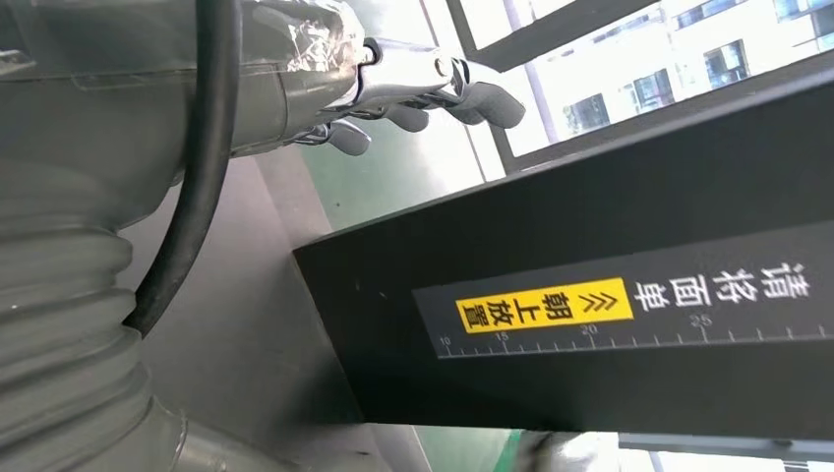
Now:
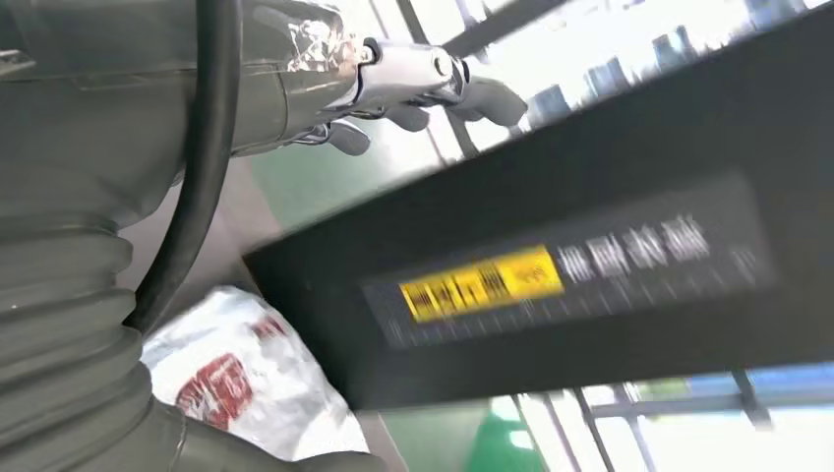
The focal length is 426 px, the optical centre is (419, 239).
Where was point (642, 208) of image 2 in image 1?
[734, 240]
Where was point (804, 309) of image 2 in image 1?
out of view
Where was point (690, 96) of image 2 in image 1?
[808, 124]
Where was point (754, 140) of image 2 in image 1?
out of view
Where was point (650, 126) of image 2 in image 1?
[754, 153]
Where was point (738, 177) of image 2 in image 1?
out of view
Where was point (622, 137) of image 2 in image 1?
[719, 162]
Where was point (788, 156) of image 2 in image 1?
out of view
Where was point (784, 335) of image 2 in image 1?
out of view
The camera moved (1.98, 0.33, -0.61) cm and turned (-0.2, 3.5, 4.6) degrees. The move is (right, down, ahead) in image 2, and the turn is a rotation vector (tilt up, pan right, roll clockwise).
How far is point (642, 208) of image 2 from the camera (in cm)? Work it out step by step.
Same point in image 1: (734, 240)
Lens distortion: small
Without the rotation = (734, 240) rotated by (0.2, -3.5, -4.6) degrees = (695, 215)
Disparity in x = 695 - 642 = 53 px
Pixels from centre = 695 - 419 = 276 px
Depth = (focal length × move right - pixels from centre × move ahead) / disparity = (426 × 1.98 - 276 × (-0.61)) / 53 = (843.48 - (-168.36)) / 53 = 1011.84 / 53 = 19.1 cm
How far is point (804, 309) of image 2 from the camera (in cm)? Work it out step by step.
Same point in image 1: out of view, so can't triangulate
Depth by eye ≈ 17.3 cm
